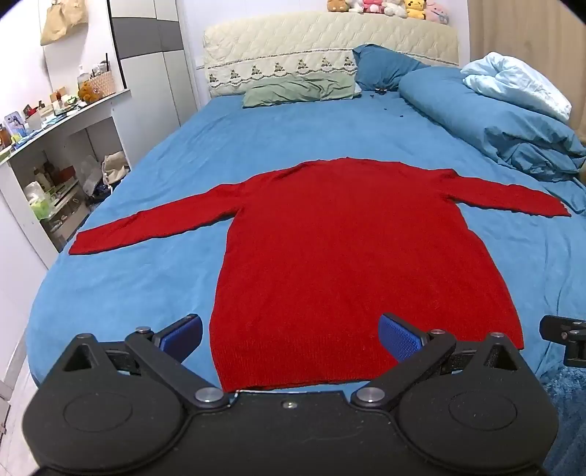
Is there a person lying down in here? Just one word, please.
No
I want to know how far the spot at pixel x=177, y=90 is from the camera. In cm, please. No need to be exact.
It's 137cm away.
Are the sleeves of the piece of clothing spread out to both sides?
Yes, both sleeves are stretched out to the sides.
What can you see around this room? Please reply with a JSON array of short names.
["bed", "headboard", "long-sleeved garment", "pillows", "bunched-up bedding", "stuffed toys", "desk", "wardrobe", "curtain", "black gripper"]
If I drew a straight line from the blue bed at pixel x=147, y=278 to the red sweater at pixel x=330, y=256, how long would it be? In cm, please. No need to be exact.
I'd say 29cm.
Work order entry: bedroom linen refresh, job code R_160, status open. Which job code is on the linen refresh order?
The job code is R_160.
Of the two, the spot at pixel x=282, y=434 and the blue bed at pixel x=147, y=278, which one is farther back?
The blue bed at pixel x=147, y=278 is the farther one.
